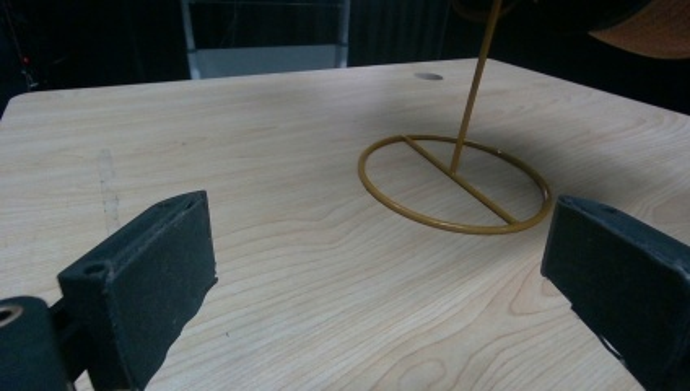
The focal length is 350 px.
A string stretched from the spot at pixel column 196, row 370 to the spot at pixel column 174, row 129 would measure 27 cm.
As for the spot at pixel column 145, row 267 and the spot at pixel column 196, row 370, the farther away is the spot at pixel column 196, row 370.
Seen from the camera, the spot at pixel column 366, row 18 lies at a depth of 231 cm.
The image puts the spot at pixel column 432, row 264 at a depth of 21 cm.
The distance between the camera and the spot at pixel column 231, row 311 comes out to 18 cm.
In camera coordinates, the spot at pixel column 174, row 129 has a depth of 35 cm.
